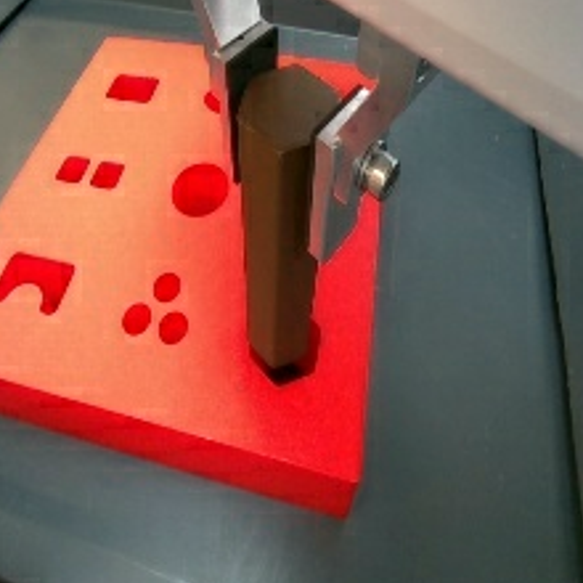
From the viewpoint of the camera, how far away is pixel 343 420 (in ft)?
0.614

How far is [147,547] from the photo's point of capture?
20.6cm

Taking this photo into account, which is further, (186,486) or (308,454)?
(186,486)

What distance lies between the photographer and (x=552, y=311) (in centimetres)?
27.4

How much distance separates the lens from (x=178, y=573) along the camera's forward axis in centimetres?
20.1

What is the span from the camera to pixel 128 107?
0.283m

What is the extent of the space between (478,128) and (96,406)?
0.330 meters

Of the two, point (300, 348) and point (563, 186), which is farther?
point (563, 186)

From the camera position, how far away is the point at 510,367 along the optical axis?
25.5 centimetres

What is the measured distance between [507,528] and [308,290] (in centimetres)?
14.4

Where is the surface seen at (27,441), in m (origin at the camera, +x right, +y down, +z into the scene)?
(-0.151, 0.065, 0.227)

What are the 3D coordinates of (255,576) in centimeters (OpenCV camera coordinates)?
(-1.8, 10.4, 20.2)

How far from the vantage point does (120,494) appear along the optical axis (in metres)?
0.216

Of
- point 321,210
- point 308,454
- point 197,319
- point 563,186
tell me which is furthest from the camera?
point 563,186

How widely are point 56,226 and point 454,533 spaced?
0.824 ft

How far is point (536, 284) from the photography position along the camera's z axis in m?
0.283

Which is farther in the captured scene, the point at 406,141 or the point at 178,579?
the point at 406,141

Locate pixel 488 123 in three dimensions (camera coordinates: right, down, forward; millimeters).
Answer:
(166, -107, 356)

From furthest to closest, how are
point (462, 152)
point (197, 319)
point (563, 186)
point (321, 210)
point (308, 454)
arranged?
point (462, 152) → point (563, 186) → point (197, 319) → point (308, 454) → point (321, 210)

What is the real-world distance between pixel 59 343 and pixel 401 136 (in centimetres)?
28.0

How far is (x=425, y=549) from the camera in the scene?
21.0cm

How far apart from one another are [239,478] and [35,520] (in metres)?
0.110

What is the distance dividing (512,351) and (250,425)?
0.172 m
